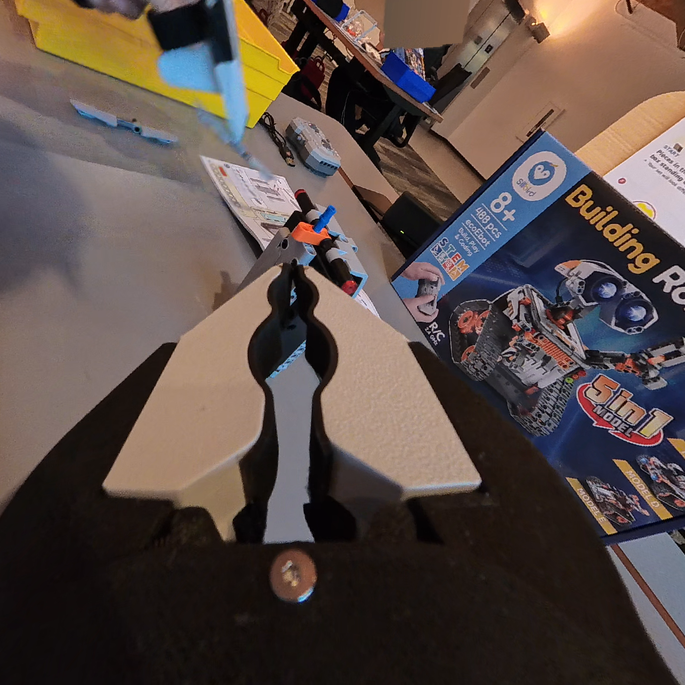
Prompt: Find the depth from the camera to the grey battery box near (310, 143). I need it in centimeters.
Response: About 54.7 centimeters from the camera.

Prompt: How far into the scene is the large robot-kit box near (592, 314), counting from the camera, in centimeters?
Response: Somewhere near 36.6 centimeters.

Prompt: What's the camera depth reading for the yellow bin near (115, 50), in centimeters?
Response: I'd estimate 35.3 centimeters.

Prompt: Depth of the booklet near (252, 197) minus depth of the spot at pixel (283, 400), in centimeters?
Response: It's 12.9 centimeters farther away.

